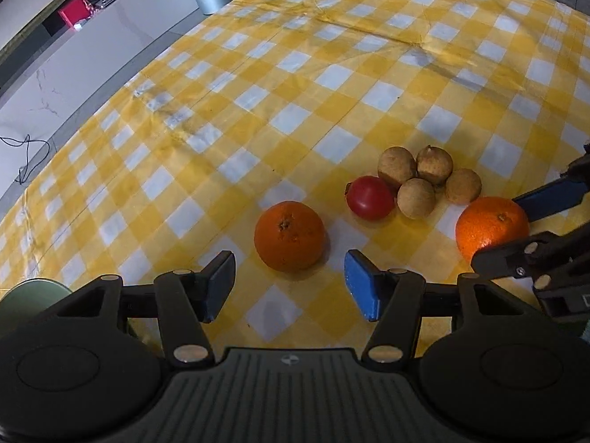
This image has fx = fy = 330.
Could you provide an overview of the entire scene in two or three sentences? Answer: A table covered with a yellow and white checkered cloth holds an orange citrus fruit, a small round red item and several light brown round items. A black gripper extends into view from the bottom, and another dark mechanical device is at the right beside a second orange fruit. Part of a greenish rounded object is visible at the left edge.
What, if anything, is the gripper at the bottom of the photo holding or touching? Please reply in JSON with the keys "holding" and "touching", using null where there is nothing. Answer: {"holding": null, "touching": null}
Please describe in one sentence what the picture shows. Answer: The picture shows a robot gripper over a yellow and white checkered tablecloth on which there are orange citrus fruits, a small round red item and a cluster of light brown round items.
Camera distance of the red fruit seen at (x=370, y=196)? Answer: 8.1 in
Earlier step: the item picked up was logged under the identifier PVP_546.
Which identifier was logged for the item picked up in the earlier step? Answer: The logged identifier was PVP_546.
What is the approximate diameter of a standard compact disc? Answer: About 12 centimetres.
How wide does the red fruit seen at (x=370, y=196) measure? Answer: 1.1 in
